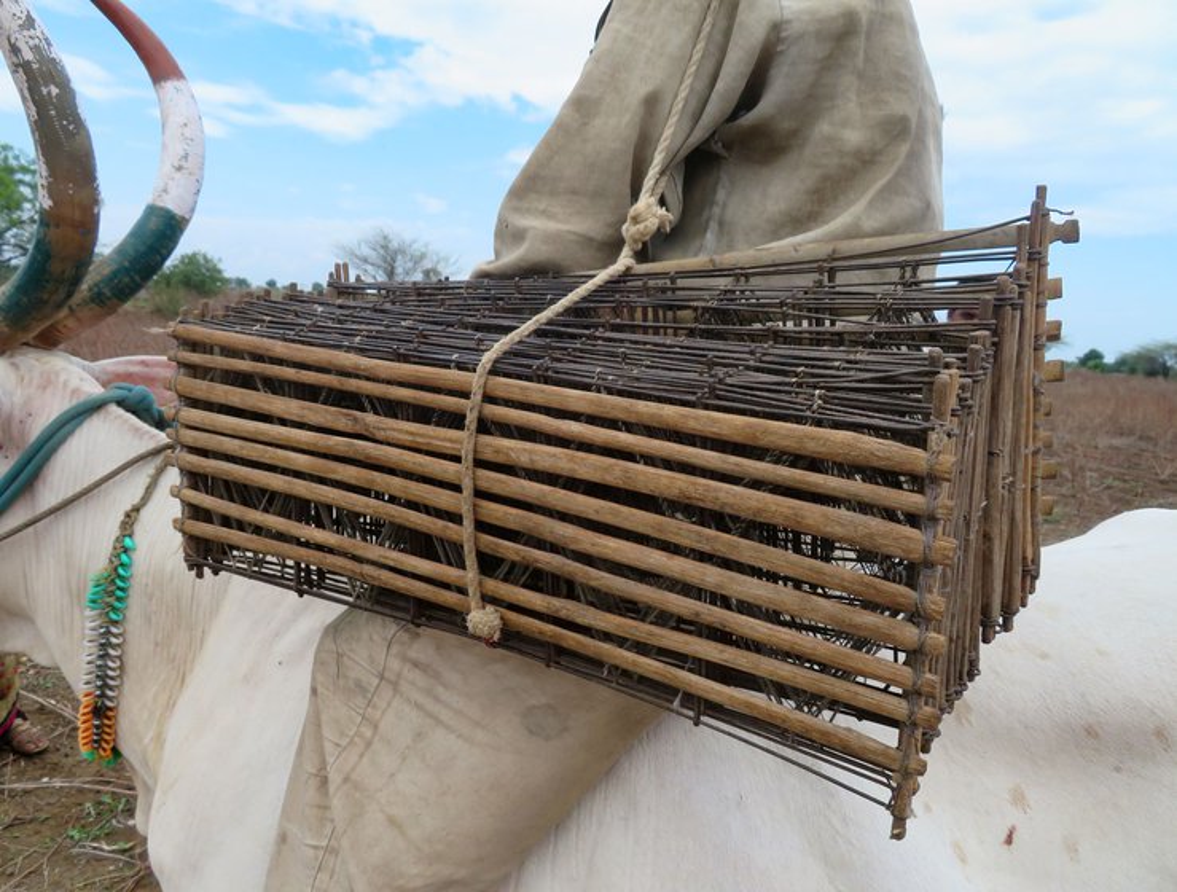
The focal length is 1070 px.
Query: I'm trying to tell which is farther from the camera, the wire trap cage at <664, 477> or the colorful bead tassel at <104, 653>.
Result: The colorful bead tassel
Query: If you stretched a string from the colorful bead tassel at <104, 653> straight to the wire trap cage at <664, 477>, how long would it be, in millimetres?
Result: 942 mm
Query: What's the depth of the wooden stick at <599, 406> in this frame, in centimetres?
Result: 85.3 cm
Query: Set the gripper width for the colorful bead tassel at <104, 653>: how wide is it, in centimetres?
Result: 5.1 cm
